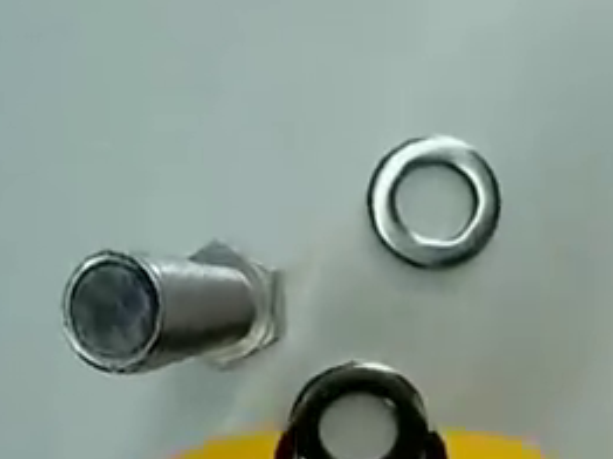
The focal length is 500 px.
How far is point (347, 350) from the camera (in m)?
0.126
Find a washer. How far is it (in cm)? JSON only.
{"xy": [448, 153], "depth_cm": 13.4}
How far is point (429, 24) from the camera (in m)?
0.141
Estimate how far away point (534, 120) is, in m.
0.135
